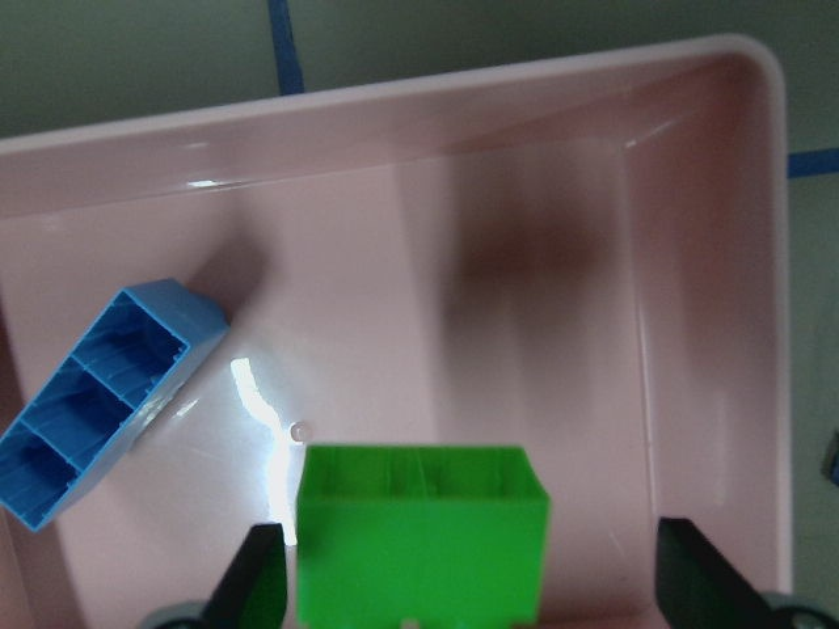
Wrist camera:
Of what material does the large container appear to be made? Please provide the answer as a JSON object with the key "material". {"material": "plastic"}
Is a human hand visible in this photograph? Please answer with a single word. No
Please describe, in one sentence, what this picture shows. The picture shows a downward view into a pink bin, with a green block between two dark gripper fingers in the foreground and a blue block with three open compartments lying to the left.
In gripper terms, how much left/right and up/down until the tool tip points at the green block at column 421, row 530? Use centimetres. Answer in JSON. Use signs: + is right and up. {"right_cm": -1.2, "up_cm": 0.9}
